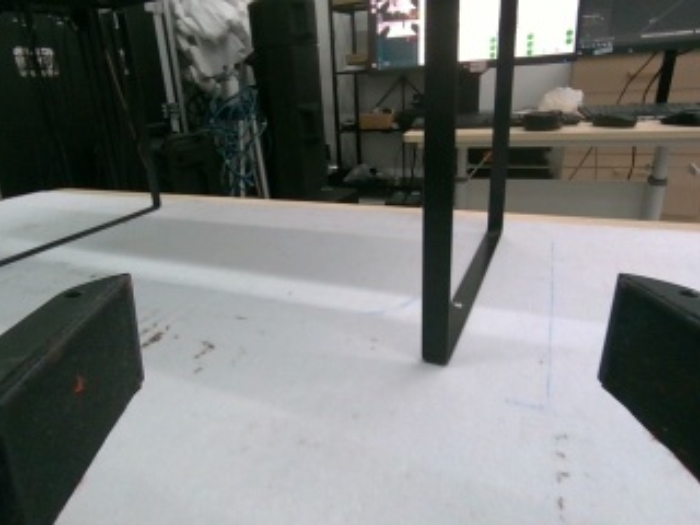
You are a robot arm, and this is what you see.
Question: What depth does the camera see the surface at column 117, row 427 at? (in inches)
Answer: Roughly 7 inches from the viewpoint.

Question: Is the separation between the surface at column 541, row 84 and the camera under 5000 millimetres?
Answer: Yep

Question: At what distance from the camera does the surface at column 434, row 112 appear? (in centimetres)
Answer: I'd say 17 centimetres.

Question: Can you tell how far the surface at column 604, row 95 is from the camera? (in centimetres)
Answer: The surface at column 604, row 95 sits about 217 centimetres away.

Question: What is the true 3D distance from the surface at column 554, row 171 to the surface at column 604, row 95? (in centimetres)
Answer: Straight line: 40 centimetres.

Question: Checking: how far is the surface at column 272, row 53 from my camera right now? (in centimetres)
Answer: The surface at column 272, row 53 sits about 236 centimetres away.

